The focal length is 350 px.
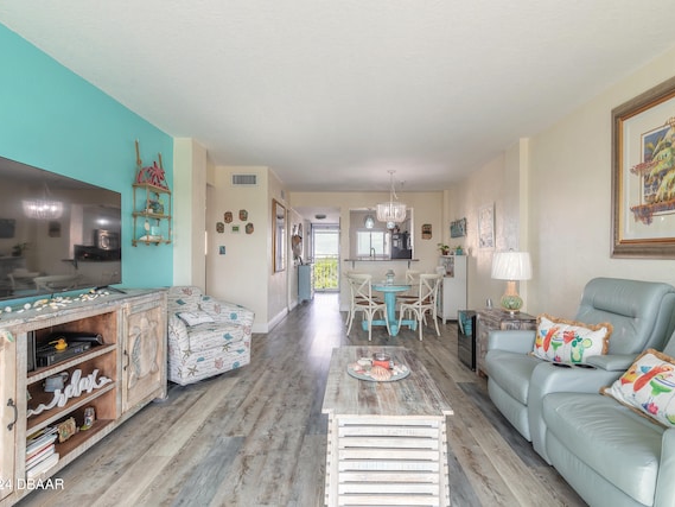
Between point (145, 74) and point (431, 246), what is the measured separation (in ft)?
19.3

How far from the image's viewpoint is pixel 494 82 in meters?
2.57

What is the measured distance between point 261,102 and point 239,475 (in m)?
2.69

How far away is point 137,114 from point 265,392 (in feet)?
9.17

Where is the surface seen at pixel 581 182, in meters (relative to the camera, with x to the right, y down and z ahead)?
(2.11, -0.61, 2.95)

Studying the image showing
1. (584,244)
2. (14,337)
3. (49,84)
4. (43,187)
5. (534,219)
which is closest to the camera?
(14,337)

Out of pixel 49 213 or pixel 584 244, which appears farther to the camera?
pixel 584 244

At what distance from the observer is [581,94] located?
2.76 m

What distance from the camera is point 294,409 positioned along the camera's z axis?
107 inches

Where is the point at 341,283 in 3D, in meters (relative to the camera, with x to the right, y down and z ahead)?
(0.08, 0.63, 7.45)

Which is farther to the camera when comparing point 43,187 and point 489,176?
point 489,176

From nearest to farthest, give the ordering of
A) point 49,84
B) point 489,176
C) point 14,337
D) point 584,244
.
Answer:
point 14,337
point 49,84
point 584,244
point 489,176

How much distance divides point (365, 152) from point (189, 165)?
81.5 inches

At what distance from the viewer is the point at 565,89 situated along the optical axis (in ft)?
8.79

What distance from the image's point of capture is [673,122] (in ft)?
6.89

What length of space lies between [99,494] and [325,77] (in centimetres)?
281

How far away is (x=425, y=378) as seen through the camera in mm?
2000

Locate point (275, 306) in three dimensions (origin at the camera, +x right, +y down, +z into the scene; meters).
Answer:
(-1.02, 0.89, 5.88)

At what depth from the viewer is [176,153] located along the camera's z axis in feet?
13.2

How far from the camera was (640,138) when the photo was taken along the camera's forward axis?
235cm

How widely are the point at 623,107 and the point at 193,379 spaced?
4050 mm

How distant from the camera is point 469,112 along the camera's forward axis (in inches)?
122

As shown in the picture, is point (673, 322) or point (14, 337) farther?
point (673, 322)
